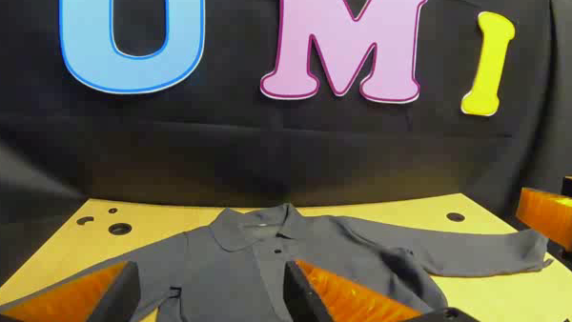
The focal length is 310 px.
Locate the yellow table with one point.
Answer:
[500, 300]

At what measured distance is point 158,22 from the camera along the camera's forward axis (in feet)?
1.502

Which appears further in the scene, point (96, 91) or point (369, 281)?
point (96, 91)

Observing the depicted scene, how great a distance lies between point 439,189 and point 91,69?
0.912m

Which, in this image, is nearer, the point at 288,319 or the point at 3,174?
the point at 288,319

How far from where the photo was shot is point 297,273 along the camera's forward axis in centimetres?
15.0

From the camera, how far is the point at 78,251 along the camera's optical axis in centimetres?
48.2

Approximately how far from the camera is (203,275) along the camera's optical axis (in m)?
0.465

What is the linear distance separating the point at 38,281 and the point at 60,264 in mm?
67

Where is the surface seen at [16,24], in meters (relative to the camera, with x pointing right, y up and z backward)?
(-0.534, 0.313, -0.378)

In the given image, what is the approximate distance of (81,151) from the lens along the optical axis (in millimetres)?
567

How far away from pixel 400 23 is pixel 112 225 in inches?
31.17

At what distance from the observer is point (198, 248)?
541mm

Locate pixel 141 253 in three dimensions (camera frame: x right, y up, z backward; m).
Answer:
(-0.254, -0.202, -0.494)

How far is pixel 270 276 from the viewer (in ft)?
1.589

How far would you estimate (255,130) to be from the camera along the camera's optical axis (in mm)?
610

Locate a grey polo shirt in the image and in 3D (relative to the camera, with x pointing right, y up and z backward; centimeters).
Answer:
(224,315), at (-7.2, -25.3, -37.9)

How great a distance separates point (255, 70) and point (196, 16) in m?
0.157
